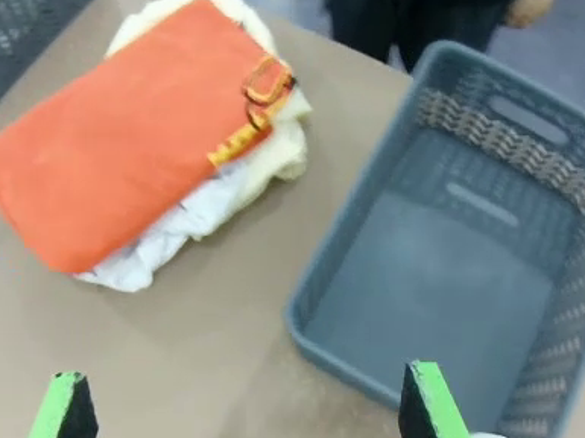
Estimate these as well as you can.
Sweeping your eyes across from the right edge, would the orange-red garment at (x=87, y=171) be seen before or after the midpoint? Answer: after
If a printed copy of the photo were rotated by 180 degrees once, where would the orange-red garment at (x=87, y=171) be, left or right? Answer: right
